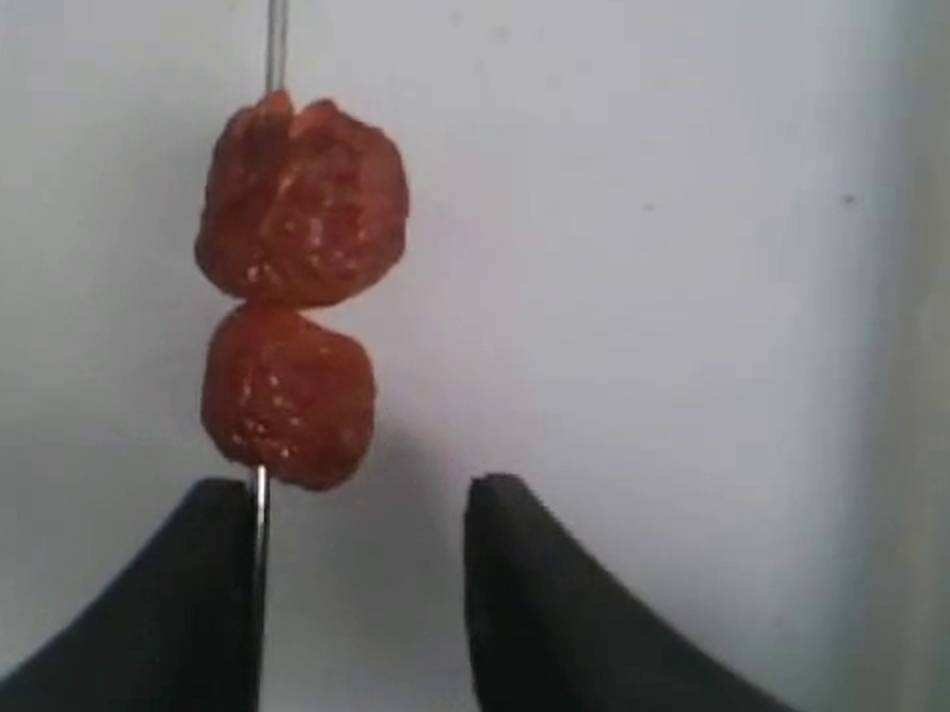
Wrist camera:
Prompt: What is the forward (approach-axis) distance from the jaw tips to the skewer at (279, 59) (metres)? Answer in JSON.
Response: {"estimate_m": 0.060}

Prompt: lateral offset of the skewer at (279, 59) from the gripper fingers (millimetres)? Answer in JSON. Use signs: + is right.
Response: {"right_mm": -12}

